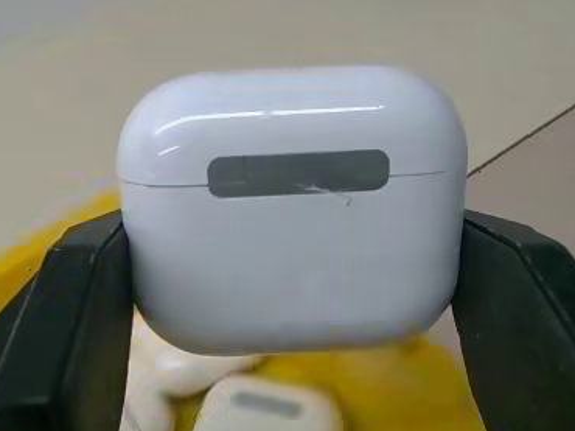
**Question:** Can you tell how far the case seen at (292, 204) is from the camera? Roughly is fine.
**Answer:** I'd estimate 8 centimetres.

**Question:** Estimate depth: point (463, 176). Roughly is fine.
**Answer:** Somewhere near 9 centimetres.

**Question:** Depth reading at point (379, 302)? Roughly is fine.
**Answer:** I'd estimate 9 centimetres.

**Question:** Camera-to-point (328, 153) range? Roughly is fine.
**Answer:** Point (328, 153) sits about 8 centimetres away.

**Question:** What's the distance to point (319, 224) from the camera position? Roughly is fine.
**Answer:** 8 centimetres, roughly.

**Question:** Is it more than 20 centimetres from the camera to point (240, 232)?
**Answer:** No

